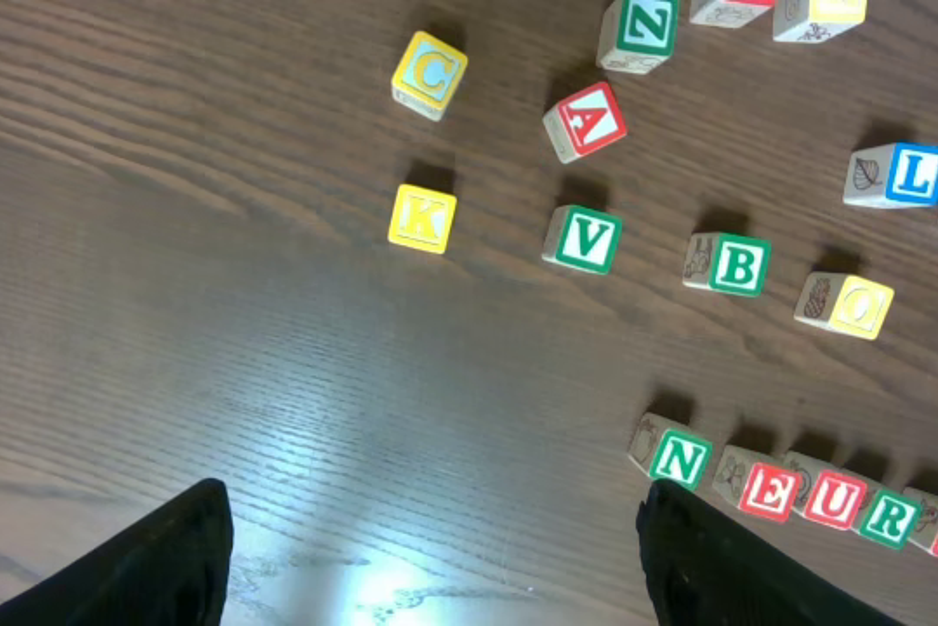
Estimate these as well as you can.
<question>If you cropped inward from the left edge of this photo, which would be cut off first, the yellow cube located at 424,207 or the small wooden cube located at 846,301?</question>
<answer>the yellow cube</answer>
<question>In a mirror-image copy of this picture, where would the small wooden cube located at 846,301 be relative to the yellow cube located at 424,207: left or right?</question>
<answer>left</answer>
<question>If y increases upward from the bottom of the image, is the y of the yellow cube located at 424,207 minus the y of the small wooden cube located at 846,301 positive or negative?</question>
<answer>positive</answer>
